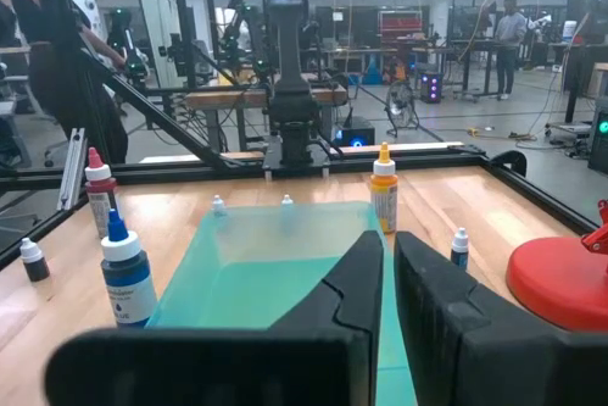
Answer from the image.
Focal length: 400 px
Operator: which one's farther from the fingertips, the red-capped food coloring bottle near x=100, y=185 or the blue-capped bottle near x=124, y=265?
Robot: red-capped food coloring bottle
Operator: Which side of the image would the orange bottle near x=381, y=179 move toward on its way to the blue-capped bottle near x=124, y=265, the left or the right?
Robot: left
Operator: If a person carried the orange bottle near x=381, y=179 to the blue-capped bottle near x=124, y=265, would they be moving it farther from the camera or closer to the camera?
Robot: closer
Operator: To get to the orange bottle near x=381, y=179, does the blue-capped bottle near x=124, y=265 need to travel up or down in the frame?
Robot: up
